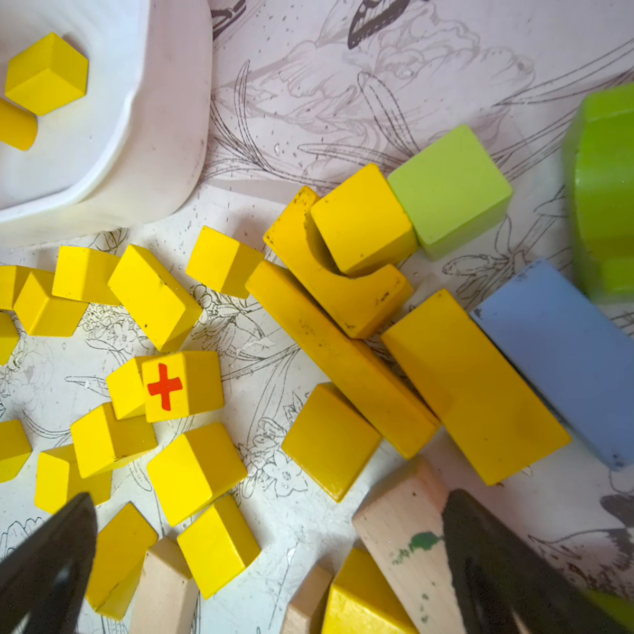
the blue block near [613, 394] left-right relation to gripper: Right
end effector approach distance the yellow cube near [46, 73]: 0.233 m
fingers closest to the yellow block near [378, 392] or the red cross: The yellow block
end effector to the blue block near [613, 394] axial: 0.026 m
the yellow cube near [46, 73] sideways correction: Left by 0.159 m
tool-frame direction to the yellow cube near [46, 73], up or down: Up
